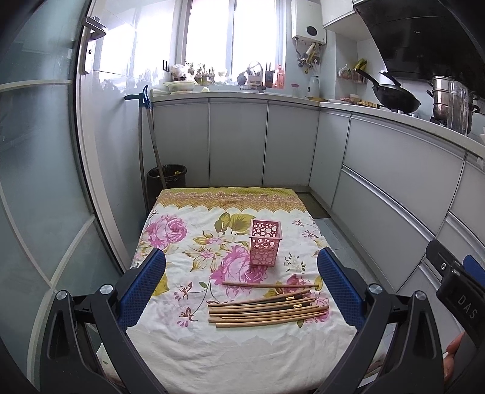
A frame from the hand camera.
- What does the holder measure across? I need it in centimeters. Return JSON.
- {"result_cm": 6.9}
- how big is the holder lengthwise
I need it in centimeters. Return JSON.
- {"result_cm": 12.4}
- Depth to the table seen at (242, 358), please. I need it in centimeters. Return JSON.
- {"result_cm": 24.9}
- Can you estimate how far the table is from the chopsticks seen at (267, 307)? I need it in centimeters. Return JSON.
- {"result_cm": 13.0}
